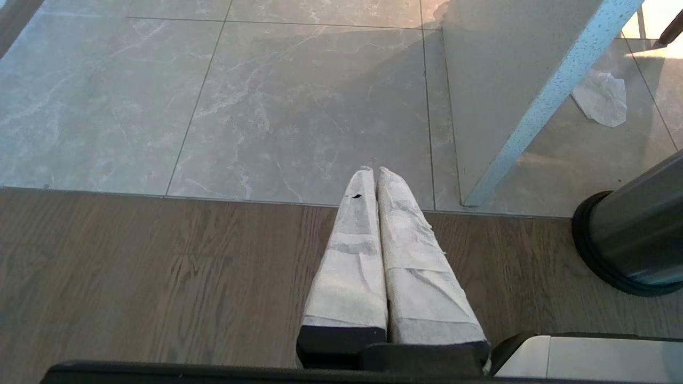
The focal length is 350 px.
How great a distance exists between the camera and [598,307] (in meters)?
0.694

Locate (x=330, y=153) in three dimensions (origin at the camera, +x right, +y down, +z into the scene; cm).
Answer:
(-2.3, -11.1, 86.4)

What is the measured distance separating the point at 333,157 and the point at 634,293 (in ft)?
2.313

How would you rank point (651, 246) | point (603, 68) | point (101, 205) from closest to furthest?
point (651, 246)
point (101, 205)
point (603, 68)

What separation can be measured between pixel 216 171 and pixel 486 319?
0.681 meters

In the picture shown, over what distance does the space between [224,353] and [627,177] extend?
0.994 m

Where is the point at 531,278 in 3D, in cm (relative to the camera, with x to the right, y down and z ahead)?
(40.2, 16.9, 72.1)

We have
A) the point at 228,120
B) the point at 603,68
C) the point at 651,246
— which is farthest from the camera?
the point at 603,68

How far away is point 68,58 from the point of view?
3.332ft

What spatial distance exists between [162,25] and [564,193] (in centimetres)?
125.1

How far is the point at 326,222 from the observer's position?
77.4 cm

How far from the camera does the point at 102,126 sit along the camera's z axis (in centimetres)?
90.0

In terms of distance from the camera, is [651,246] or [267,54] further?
[267,54]

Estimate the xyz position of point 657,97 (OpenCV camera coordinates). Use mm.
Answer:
(881, -279, 945)

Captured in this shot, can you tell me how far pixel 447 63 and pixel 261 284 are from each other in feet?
2.600

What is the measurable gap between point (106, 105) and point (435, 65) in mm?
926

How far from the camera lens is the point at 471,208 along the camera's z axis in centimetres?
79.3

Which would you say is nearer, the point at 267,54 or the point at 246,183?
the point at 246,183

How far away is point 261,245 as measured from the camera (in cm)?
74.9

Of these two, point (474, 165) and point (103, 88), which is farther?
point (103, 88)

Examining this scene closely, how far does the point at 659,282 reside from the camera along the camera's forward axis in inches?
26.41

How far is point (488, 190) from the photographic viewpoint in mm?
721

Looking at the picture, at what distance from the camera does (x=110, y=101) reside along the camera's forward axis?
0.939m
